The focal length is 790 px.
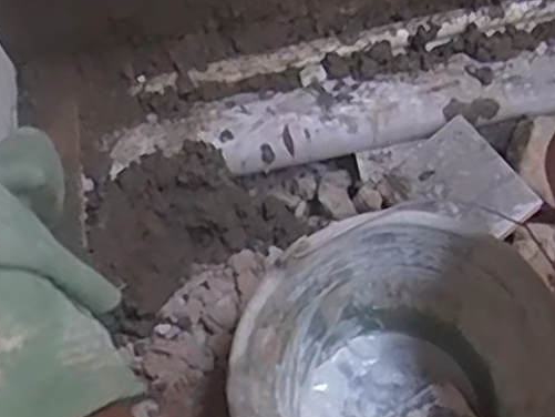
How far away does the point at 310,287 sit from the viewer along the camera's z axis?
2.164 ft

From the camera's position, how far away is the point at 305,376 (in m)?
0.710

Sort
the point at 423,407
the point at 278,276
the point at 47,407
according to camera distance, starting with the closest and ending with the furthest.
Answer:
the point at 47,407 < the point at 278,276 < the point at 423,407

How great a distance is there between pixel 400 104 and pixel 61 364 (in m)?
0.523

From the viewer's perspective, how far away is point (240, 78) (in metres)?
0.843

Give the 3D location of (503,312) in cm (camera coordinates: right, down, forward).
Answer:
(18.8, 8.7, 64.7)

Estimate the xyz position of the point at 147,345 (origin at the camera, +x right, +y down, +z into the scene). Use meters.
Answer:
(-0.118, 0.126, 0.741)

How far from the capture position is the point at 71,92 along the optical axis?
84.0 centimetres

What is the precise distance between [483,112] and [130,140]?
37.0cm

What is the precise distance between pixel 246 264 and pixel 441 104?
10.36 inches

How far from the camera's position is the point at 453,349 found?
0.721 meters

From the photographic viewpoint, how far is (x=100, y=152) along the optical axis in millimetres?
827

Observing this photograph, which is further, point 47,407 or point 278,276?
point 278,276

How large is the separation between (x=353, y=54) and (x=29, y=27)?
12.84 inches

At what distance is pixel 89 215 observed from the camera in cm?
79.4

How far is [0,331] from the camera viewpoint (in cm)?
36.6

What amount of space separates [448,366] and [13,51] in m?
0.534

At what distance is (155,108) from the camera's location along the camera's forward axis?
33.03 inches

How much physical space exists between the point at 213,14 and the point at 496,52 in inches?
11.84

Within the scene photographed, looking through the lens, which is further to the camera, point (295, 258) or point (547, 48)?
point (547, 48)

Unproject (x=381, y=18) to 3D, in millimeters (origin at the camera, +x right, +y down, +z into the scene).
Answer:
(111, -202, 838)

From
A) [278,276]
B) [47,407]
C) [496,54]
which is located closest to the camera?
[47,407]

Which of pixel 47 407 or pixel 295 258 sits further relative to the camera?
pixel 295 258
